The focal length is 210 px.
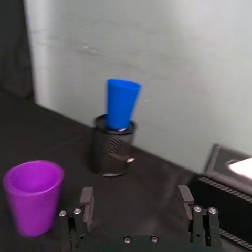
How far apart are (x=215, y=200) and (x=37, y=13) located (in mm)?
1052

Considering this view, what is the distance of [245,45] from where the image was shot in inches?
22.47

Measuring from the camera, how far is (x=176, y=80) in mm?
696

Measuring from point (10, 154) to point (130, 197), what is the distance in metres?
0.255

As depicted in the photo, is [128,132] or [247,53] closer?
[128,132]

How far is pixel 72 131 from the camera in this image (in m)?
0.545

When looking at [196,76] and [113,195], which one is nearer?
[113,195]

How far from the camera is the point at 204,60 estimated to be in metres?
0.634

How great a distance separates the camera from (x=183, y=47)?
0.655 meters

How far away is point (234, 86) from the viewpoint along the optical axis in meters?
0.612

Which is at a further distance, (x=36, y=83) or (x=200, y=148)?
(x=36, y=83)

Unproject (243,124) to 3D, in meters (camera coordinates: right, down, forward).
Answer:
(0.353, -0.006, 0.627)

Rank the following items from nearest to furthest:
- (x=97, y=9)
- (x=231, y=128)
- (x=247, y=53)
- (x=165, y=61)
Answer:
(x=247, y=53), (x=231, y=128), (x=165, y=61), (x=97, y=9)

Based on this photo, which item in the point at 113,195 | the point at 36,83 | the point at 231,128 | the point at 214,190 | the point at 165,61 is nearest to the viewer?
the point at 214,190

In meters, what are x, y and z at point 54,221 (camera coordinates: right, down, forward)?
(-0.100, 0.134, 0.285)

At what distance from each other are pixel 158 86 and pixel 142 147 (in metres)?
0.256

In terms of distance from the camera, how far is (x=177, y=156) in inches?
30.44

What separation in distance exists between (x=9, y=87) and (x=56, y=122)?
476 millimetres

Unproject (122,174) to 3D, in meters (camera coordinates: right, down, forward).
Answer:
(-0.007, 0.097, 0.413)

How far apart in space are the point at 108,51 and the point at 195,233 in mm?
770

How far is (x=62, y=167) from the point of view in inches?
15.82

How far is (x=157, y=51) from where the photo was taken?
2.305 ft

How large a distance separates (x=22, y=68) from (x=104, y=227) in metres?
0.838
